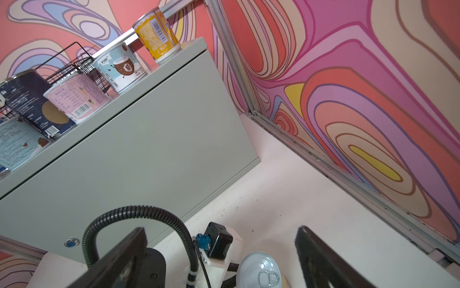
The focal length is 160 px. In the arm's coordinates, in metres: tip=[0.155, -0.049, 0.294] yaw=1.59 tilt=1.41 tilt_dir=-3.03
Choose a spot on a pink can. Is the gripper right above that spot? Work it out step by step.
Pink can: at (75, 95)
Where the gripper would land: below the picture
Gap right in the picture: about -0.224 m
Gap up in the picture: about 0.225 m
Picture right, in the arm's axes = (cos(yaw), sin(yaw)) = (cos(1.59), sin(1.59)) = (-0.019, 1.000)
Picture up, in the arm's axes = (-sin(yaw), cos(yaw)) = (-1.000, -0.019)
Move = gap right * picture right + gap up * picture up = -0.224 * (-0.019, 1.000) + 0.225 * (-1.000, -0.019) = (-0.221, -0.228) m
Target = tip + move = (0.155, -0.049) + (-0.221, -0.228) = (-0.066, -0.277) m
Distance to move = sqrt((-0.221)^2 + (-0.228)^2) = 0.318 m
Lined up (within 0.02 m)? 0.318 >= 0.02, so no
